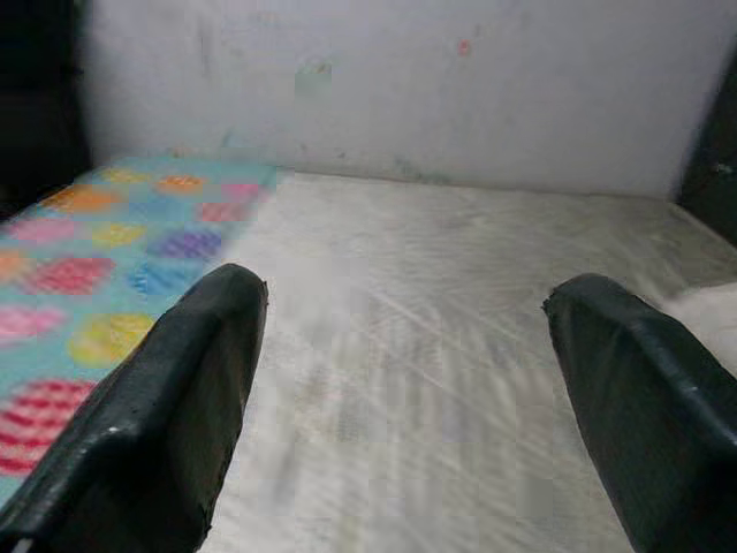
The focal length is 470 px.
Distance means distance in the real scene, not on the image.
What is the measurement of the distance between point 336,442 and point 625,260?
857 millimetres

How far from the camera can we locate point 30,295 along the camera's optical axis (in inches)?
32.43

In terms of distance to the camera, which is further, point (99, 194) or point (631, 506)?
point (99, 194)

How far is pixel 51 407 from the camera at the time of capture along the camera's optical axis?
0.613 m

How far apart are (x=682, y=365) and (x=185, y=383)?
69 mm

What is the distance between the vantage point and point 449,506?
1.725 feet

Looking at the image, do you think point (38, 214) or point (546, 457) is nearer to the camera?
point (546, 457)

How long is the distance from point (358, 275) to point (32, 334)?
558mm

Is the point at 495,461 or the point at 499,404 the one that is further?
the point at 499,404

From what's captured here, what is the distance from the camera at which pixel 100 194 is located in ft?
3.977

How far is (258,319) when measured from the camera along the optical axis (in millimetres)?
97

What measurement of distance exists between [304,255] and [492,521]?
2.134 feet

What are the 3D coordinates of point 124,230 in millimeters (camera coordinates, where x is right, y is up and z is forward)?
(-545, 97, 1050)

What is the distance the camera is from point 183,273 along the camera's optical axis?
918 millimetres

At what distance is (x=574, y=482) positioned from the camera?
0.566m

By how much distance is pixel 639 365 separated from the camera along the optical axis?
2.81 inches

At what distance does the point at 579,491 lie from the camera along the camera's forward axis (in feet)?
1.822

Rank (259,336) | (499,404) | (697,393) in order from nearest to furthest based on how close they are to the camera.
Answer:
(697,393), (259,336), (499,404)

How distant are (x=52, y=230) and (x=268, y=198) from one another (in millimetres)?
504

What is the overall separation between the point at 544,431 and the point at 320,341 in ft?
1.170

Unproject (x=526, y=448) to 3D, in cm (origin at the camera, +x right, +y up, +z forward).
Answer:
(20.5, -22.5, 60.4)

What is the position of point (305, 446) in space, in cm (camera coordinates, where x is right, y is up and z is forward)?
(-7.8, -21.5, 58.6)

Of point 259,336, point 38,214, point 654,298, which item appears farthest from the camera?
point 38,214
